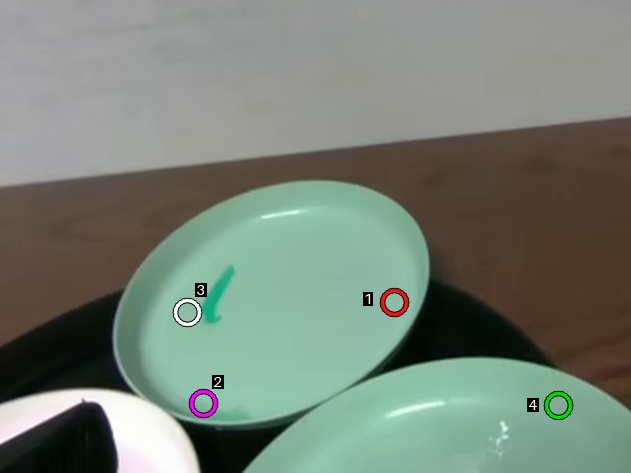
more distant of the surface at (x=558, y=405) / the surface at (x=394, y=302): surface at (x=394, y=302)
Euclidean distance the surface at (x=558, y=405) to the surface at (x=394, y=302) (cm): 11.6
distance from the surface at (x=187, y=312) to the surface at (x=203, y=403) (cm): 7.1
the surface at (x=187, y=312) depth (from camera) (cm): 39.9
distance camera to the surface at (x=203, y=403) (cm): 34.5
